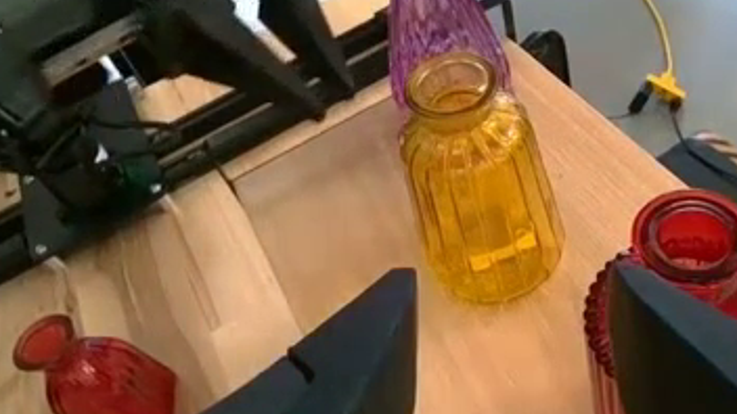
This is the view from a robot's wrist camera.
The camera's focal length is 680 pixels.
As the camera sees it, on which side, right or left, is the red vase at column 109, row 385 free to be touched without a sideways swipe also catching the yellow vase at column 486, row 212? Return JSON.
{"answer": "left"}
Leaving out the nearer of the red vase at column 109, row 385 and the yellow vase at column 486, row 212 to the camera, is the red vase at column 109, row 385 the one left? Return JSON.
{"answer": "yes"}
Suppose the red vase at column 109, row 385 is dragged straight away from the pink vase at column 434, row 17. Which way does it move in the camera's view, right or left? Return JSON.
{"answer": "left"}
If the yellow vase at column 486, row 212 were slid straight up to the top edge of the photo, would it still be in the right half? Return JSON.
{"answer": "yes"}
